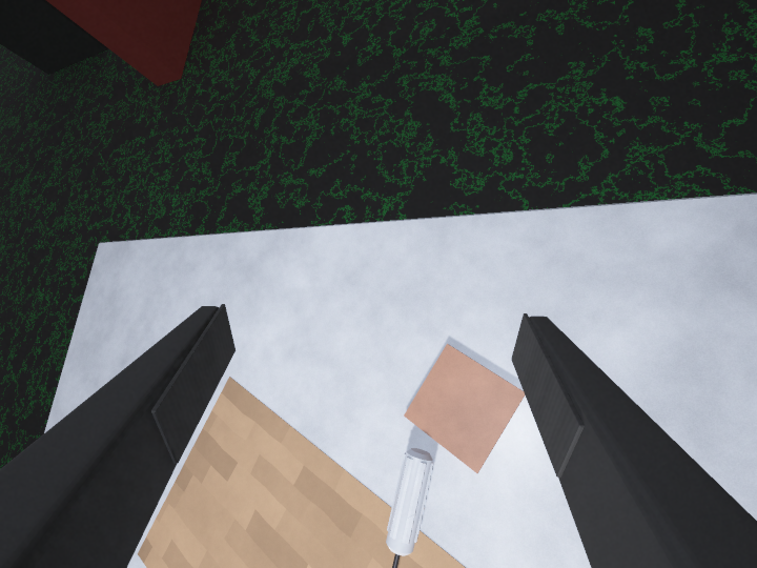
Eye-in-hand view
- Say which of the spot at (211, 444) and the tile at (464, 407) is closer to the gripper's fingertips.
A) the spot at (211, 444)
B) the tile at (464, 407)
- B) the tile at (464, 407)
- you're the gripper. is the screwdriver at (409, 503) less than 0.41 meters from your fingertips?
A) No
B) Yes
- B) Yes
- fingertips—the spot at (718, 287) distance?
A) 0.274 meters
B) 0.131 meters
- A) 0.274 meters
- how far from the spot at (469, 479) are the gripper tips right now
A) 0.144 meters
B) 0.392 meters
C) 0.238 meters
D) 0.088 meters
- C) 0.238 meters
